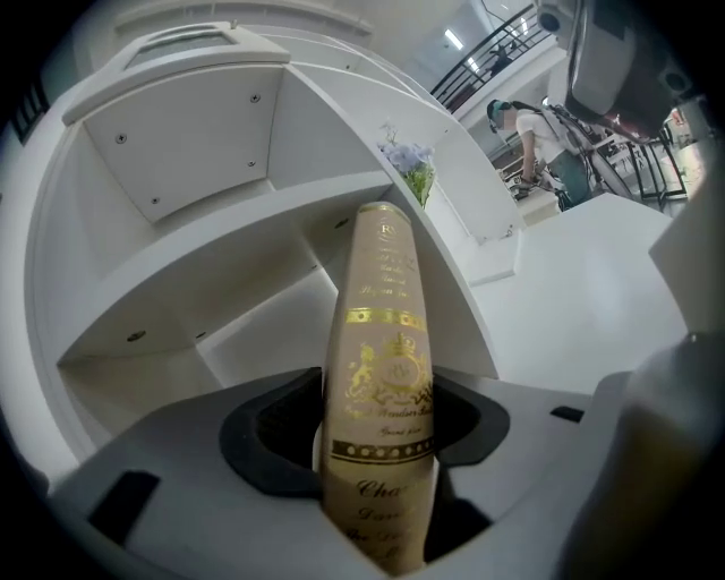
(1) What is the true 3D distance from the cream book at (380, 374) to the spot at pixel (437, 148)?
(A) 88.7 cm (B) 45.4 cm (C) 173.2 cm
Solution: (A)
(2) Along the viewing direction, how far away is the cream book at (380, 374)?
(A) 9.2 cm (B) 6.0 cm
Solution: (B)
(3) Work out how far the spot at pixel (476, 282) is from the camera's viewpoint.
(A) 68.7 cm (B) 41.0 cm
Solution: (B)
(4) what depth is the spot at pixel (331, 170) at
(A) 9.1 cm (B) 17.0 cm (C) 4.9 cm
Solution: (B)
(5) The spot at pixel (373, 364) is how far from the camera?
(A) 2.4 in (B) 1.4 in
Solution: (A)
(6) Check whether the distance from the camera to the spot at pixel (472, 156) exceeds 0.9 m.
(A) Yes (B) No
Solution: (B)
